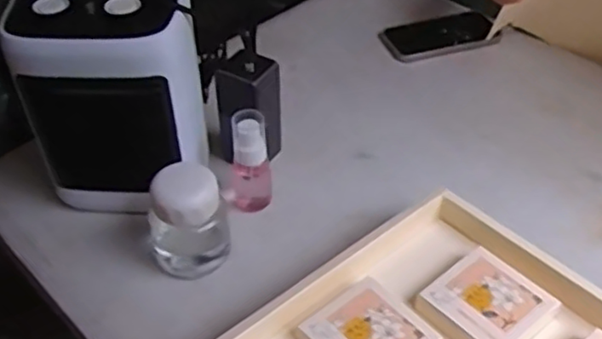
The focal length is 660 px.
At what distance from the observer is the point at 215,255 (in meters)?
0.665

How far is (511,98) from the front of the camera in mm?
871

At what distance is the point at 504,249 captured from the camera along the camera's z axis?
2.091 ft

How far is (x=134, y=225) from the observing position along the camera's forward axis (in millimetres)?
713

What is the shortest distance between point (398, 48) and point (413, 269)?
17.03 inches

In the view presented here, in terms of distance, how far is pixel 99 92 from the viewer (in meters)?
0.606

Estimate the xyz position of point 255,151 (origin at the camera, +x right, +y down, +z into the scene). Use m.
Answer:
(-0.047, -0.018, 0.665)

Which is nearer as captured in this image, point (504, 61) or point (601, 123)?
point (601, 123)

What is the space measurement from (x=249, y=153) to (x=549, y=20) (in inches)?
22.84

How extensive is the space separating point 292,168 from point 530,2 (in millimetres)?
461

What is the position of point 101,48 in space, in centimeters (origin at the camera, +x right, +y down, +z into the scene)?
(-17.4, -10.5, 57.2)

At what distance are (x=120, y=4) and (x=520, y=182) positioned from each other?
473mm

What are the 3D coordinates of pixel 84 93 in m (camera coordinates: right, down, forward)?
(-0.201, -0.071, 0.607)

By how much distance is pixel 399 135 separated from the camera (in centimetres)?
79.5

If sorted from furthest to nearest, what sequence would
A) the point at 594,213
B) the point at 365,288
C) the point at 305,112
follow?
the point at 305,112 > the point at 594,213 > the point at 365,288

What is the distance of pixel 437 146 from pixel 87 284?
42.5 cm

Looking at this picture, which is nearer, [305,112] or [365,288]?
[365,288]

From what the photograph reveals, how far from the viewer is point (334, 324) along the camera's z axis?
54.5 centimetres

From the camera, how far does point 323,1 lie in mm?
1039

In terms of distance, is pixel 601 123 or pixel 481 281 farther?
pixel 601 123

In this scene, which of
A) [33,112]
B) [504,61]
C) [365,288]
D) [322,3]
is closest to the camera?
[365,288]

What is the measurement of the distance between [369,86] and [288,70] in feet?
0.363

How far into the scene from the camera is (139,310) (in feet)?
2.075
